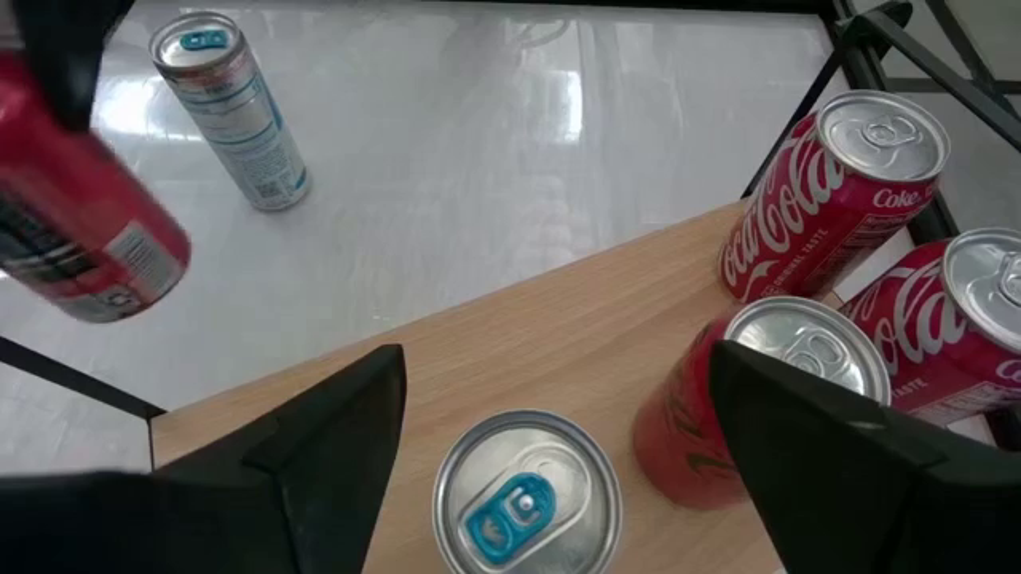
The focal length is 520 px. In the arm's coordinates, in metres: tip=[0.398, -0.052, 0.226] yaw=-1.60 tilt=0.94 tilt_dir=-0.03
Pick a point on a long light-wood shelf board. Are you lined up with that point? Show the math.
Long light-wood shelf board: at (565, 343)
Going straight down, the gripper lands at: (543, 438)
Error right in the image ≈ 0.023 m
Error up in the image ≈ 0.094 m
Image right, in the arm's axes = (cos(yaw), sin(yaw)) = (cos(-1.60), sin(-1.60)) = (-0.029, -1.000)
Image up, in the arm's axes = (-sin(yaw), cos(yaw)) = (1.000, -0.029)
Move = error right × image right + error up × image up = 0.023 × (-0.029, -1.000) + 0.094 × (1.000, -0.029) = (0.093, -0.026) m
Target = tip + move = (0.398, -0.052) + (0.093, -0.026) = (0.491, -0.078) m
Length of the move = √(0.093² + (-0.026)²) = 0.097 m
Lined up (within 0.02 m)? 0.097 ≥ 0.02, so no
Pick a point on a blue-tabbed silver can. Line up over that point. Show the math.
Blue-tabbed silver can: at (200, 50)
Going straight down, the gripper lands at: (543, 438)
Error right in the image ≈ -0.190 m
Error up in the image ≈ 0.235 m
Image right, in the arm's axes = (cos(yaw), sin(yaw)) = (cos(-1.60), sin(-1.60)) = (-0.029, -1.000)
Image up, in the arm's axes = (-sin(yaw), cos(yaw)) = (1.000, -0.029)
Move = error right × image right + error up × image up = -0.190 × (-0.029, -1.000) + 0.235 × (1.000, -0.029) = (0.241, 0.183) m
Target = tip + move = (0.398, -0.052) + (0.241, 0.183) = (0.639, 0.131) m
Length of the move = √(0.241² + 0.183²) = 0.303 m
Lined up before the move (within 0.02 m)? 0.303 ≥ 0.02, so no
